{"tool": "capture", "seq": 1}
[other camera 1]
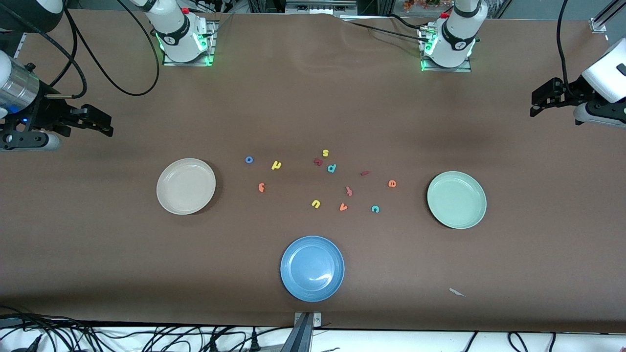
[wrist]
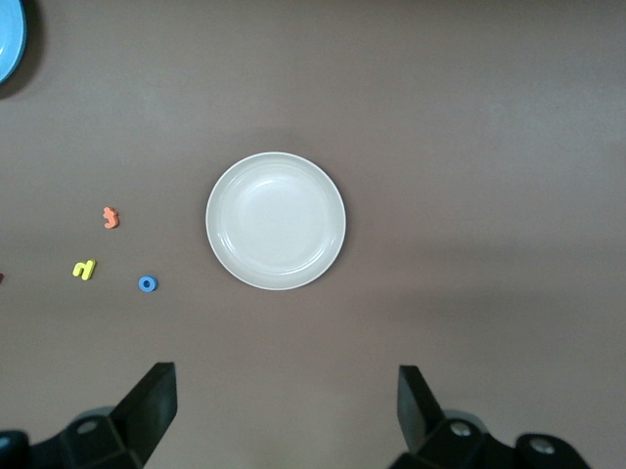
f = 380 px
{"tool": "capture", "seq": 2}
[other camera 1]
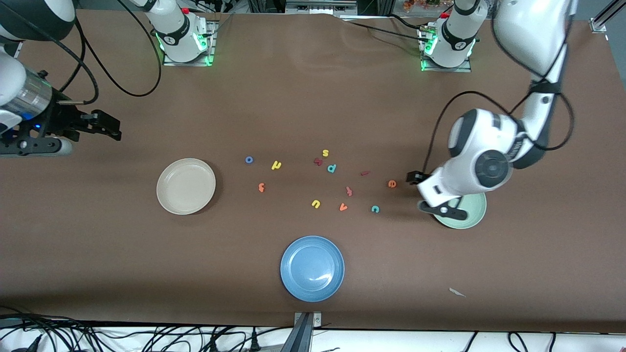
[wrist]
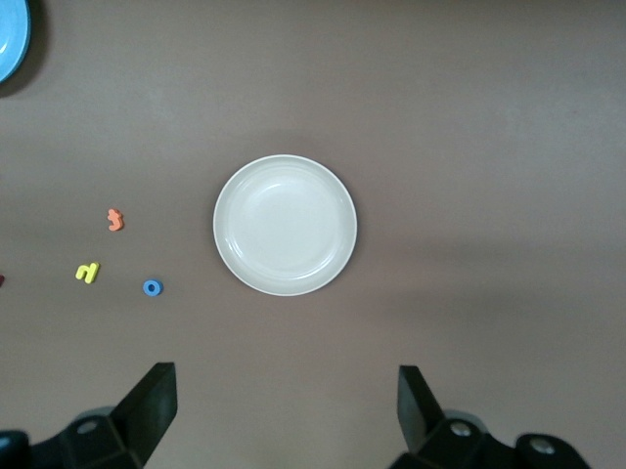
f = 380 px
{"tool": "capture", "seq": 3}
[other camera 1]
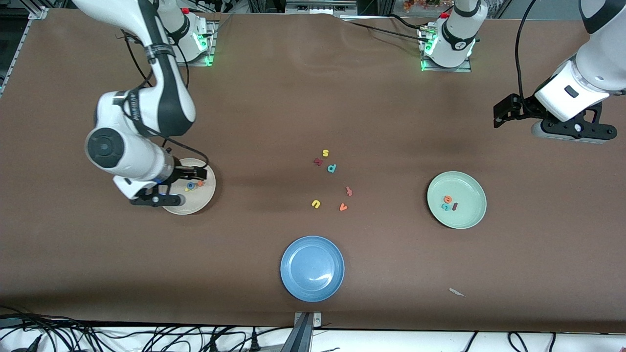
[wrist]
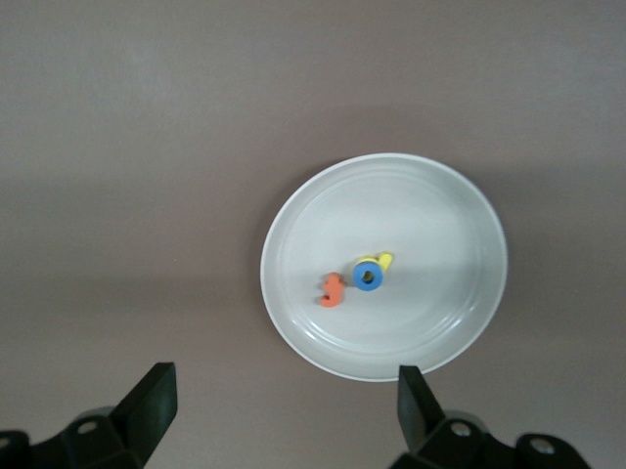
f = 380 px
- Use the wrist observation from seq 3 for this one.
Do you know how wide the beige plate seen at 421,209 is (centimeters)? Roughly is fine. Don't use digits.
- twenty centimetres
